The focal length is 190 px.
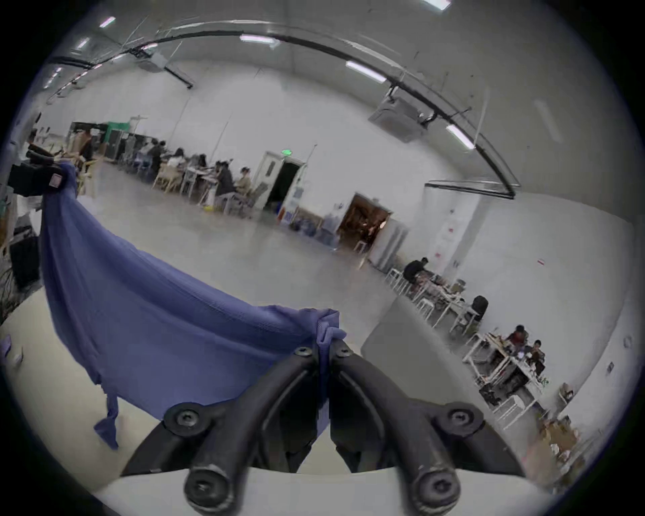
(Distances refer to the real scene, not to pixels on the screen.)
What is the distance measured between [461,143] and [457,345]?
6.108 metres

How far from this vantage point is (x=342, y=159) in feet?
20.250

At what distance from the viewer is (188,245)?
237.8 centimetres

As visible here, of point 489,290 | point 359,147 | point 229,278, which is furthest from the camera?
point 359,147

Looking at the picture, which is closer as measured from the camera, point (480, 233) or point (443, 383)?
point (443, 383)

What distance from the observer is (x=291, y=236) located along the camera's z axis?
5409 mm

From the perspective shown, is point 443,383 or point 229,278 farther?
point 229,278

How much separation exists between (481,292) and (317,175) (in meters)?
7.030

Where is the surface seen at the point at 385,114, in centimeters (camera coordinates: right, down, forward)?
(117.7, -269.4, 277.9)

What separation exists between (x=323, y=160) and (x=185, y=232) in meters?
5.193

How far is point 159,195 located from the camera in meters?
3.342

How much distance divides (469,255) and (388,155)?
194.58 inches

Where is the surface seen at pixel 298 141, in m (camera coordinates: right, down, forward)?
(-0.853, -4.091, 5.866)

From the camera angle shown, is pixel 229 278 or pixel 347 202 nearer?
pixel 229 278

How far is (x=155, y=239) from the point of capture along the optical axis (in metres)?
1.997

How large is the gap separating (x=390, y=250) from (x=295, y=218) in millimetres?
3457

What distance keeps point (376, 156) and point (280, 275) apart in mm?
5766

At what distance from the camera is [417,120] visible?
2577 millimetres

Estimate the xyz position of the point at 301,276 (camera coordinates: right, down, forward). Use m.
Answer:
(-0.367, 0.326, 3.314)

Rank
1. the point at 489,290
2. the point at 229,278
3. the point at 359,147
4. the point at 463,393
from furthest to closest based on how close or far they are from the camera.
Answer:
the point at 359,147 > the point at 489,290 > the point at 229,278 > the point at 463,393

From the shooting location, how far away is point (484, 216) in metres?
5.687

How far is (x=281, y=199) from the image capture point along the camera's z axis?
6.794m

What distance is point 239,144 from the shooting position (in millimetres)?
5708
